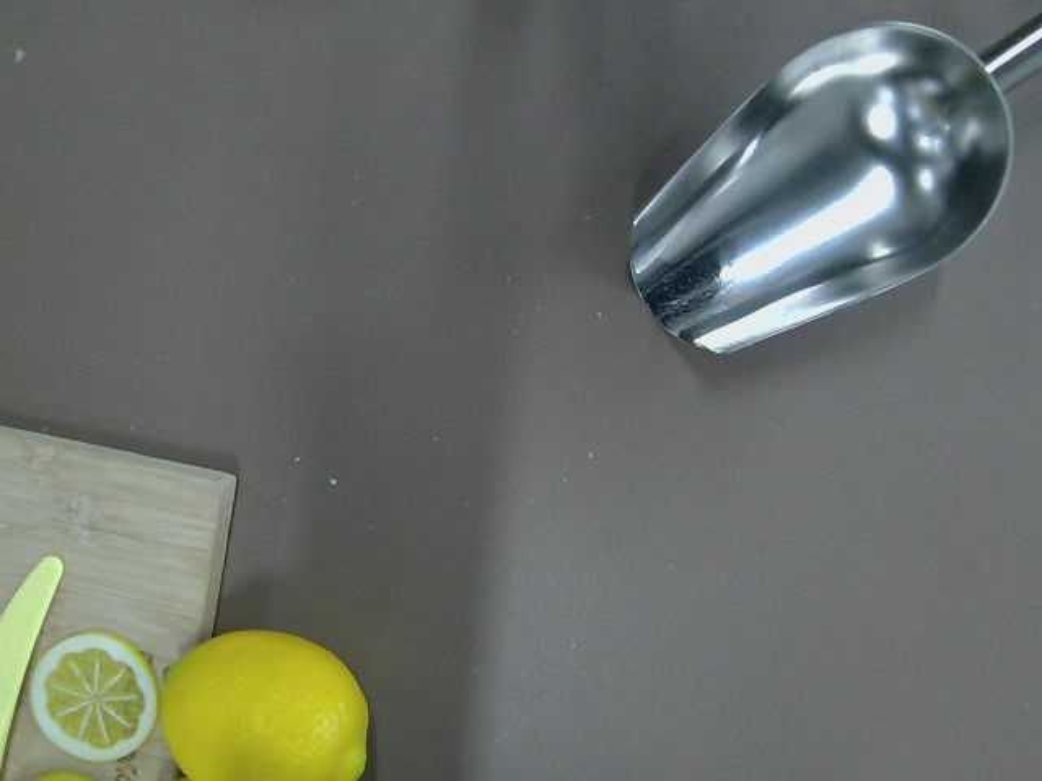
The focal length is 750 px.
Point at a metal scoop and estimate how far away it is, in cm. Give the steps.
Pixel: (814, 186)
Edges: (799, 56), (892, 287)
Size in pixels = √((892 − 799)² + (287 − 56)²) = 249 px
True size ≈ 9.8 cm
Depth = focal length × true size / size in pixels = 750 × 9.8 / 249 = 29.5 cm
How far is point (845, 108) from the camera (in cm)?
29.4
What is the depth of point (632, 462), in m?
0.333
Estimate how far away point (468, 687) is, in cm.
34.2
